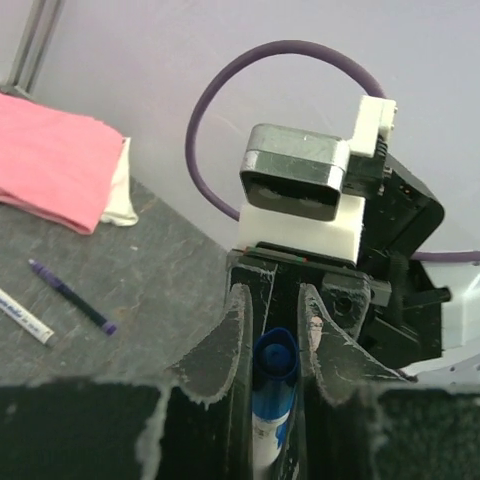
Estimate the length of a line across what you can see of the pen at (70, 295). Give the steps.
True size ~ 12.1 cm
Edge pixels: (29, 260), (113, 332)
Size in pixels = sqrt((113 - 29)**2 + (332 - 260)**2) = 111 px
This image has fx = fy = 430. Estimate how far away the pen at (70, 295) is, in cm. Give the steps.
Depth = focal length * true size / size in pixels = 430 * 12.1 / 111 = 46.9 cm
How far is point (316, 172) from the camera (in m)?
0.170
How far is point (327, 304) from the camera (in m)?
0.187
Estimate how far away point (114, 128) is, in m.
0.749
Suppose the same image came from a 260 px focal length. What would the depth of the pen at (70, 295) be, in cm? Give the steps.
Depth = focal length * true size / size in pixels = 260 * 12.1 / 111 = 28.3 cm
